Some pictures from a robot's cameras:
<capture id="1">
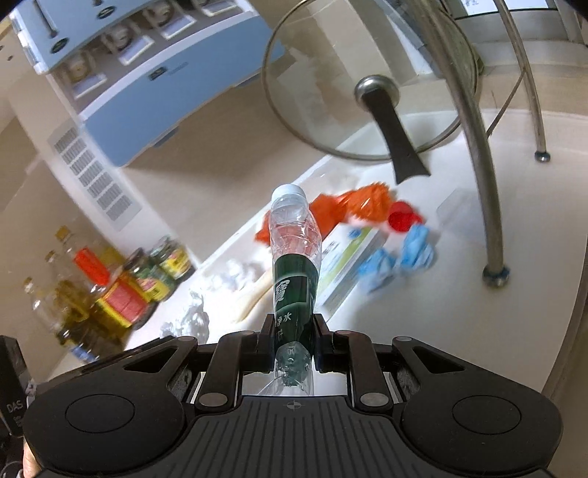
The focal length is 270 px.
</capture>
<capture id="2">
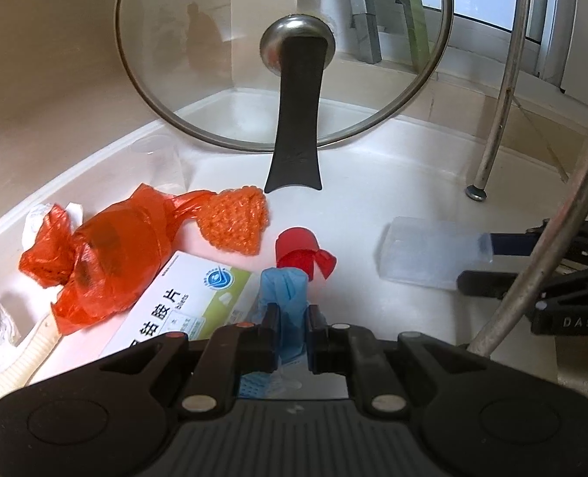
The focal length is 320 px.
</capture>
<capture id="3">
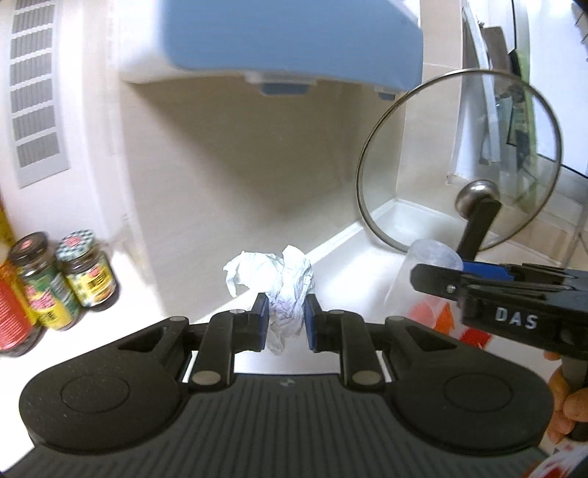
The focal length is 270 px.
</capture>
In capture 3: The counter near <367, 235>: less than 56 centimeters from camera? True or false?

True

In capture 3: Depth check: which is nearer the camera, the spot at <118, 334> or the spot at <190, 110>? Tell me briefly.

The spot at <190, 110>, I think.

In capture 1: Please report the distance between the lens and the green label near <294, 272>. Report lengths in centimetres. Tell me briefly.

The green label near <294, 272> sits about 13.1 centimeters away.

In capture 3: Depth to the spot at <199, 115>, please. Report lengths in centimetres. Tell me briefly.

About 17.1 centimeters.

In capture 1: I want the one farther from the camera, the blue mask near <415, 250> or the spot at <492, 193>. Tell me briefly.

The blue mask near <415, 250> is the more distant one.

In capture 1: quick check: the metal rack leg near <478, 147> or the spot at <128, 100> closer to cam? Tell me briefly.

The metal rack leg near <478, 147> is nearer.

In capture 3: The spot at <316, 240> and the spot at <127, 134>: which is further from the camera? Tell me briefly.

The spot at <316, 240>.

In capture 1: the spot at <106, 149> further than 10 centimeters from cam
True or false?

True

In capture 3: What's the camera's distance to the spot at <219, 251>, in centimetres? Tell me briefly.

About 23.3 centimeters.

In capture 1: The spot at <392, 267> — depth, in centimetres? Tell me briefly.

26.4 centimeters.

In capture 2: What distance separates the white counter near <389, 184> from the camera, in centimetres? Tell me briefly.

35.4 centimeters or so.

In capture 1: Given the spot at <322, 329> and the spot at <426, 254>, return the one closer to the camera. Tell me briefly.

the spot at <322, 329>

